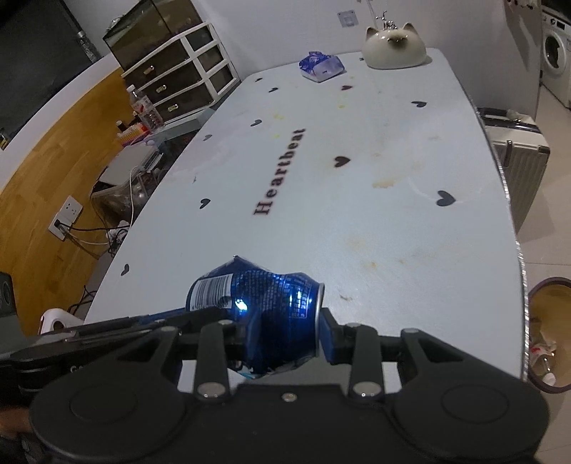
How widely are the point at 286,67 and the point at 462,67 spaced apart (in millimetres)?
614

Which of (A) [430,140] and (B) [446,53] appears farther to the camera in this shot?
(B) [446,53]

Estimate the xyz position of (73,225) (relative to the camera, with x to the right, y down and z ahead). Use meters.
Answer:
(-0.887, -0.091, 0.811)

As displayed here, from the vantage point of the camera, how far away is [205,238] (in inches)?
16.17

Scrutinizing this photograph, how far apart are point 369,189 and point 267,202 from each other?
15.5cm

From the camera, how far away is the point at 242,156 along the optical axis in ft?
1.681

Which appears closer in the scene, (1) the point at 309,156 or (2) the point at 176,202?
(1) the point at 309,156

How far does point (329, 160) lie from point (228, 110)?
47.1 cm

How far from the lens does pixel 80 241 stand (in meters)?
0.841

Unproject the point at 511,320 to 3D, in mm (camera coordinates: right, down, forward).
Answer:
(220, 73, 189)

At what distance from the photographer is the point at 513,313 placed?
192 mm

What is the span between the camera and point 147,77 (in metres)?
0.700

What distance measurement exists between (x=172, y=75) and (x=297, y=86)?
446 millimetres

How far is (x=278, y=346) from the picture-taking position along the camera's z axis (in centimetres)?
13.4

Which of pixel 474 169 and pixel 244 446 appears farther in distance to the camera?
pixel 474 169

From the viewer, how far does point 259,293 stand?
0.149 metres

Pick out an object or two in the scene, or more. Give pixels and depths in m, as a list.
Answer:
- table [393,199]: 0.323 m

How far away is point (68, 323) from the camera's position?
514mm
